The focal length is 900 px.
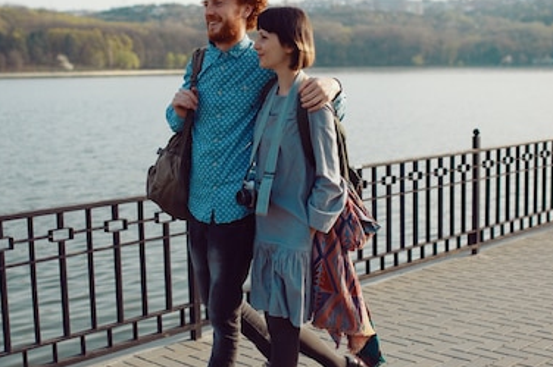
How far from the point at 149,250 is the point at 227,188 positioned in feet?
40.1

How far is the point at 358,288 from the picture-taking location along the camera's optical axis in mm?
4005

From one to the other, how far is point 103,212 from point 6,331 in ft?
50.7

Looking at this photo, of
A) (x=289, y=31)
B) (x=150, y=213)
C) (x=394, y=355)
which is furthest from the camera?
(x=150, y=213)

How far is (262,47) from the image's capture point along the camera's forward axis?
148 inches

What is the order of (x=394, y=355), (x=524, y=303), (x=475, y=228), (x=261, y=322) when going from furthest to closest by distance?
(x=475, y=228) > (x=524, y=303) > (x=394, y=355) > (x=261, y=322)

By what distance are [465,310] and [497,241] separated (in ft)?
9.48

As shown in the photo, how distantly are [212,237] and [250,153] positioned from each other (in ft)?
1.35

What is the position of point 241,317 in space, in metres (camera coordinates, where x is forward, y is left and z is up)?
(4.42, 0.17, -0.67)

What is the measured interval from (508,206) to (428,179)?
1.30 m

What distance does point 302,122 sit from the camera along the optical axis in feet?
12.4

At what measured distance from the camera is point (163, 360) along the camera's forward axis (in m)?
5.55

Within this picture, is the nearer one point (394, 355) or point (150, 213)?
point (394, 355)

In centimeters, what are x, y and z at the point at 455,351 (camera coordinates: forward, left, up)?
(555, -111, -104)

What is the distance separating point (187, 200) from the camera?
13.3ft

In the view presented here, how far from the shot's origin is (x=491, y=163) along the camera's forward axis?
9034 millimetres

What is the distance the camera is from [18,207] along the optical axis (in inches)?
890

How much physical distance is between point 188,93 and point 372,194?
13.2 ft

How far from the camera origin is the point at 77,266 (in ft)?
45.2

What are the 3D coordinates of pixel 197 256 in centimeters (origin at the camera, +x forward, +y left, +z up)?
(411, 36, -33)

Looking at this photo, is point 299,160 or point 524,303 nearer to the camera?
point 299,160

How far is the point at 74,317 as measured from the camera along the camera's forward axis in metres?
10.7

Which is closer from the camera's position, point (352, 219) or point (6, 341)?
point (352, 219)
